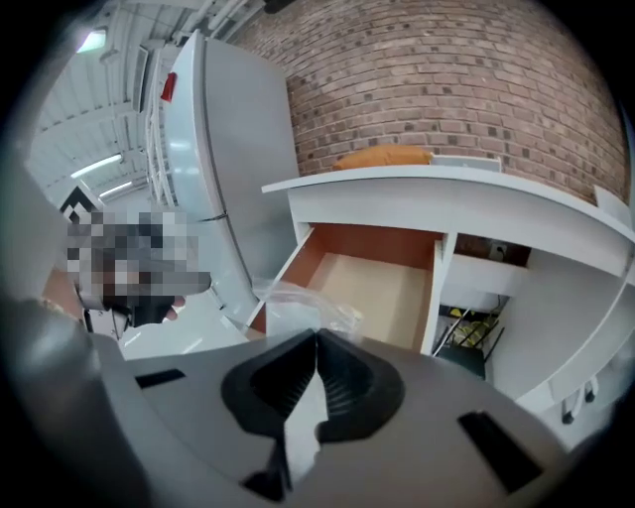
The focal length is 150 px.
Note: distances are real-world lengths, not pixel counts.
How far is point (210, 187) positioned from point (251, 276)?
15.47 inches

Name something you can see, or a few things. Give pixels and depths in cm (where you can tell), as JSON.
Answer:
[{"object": "bag", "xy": [299, 303]}, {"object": "orange cushion", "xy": [382, 158], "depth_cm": 48.6}]

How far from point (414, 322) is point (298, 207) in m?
0.342

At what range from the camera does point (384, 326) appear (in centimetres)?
27.5

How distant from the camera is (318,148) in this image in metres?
0.748

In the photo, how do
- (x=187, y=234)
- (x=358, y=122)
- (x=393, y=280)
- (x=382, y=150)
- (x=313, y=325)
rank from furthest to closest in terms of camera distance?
(x=187, y=234), (x=358, y=122), (x=382, y=150), (x=393, y=280), (x=313, y=325)

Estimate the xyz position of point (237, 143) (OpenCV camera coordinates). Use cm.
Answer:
(-31.9, -43.8, 46.3)

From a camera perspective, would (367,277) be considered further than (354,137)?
No

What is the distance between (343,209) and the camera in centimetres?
25.9

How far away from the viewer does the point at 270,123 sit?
570 mm

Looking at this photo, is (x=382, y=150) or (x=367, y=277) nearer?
(x=367, y=277)

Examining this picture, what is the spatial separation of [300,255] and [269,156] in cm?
56.4

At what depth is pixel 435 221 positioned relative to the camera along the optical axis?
0.188 meters

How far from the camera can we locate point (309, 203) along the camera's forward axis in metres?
0.295

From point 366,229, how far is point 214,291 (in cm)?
111.1

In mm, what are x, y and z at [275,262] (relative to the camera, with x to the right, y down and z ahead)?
(-226, 34, 752)

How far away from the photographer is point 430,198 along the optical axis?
0.172 meters

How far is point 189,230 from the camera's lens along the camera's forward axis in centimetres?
70.4
